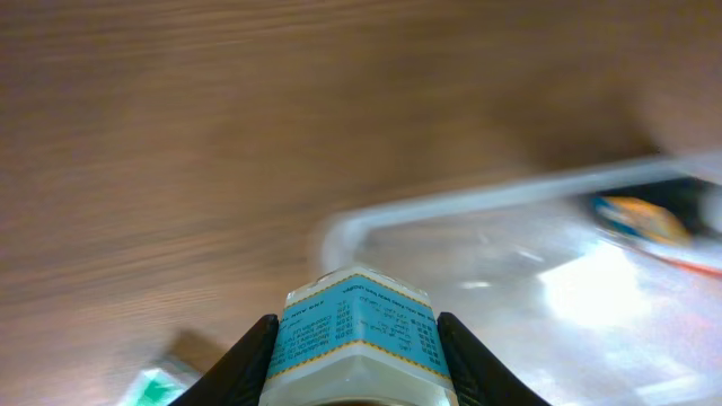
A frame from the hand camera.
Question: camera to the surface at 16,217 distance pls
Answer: 26.0 centimetres

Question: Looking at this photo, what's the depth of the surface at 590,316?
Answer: 30.5 centimetres

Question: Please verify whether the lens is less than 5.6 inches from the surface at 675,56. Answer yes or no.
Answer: no

